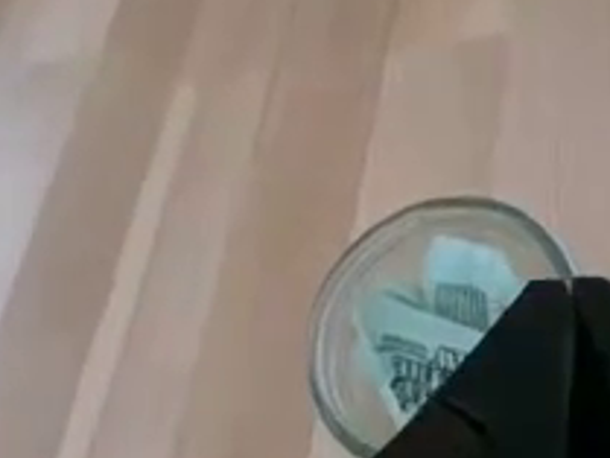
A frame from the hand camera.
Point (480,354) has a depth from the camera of 8.4 cm.
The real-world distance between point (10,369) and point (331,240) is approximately 12.8 cm.
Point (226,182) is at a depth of 35.5 cm.
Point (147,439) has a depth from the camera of 31.8 cm.
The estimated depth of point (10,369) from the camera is 36.1 cm.
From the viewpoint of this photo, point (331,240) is 32.0 cm away.
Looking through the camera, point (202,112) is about 37.8 cm away.
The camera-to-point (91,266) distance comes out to 36.6 cm.
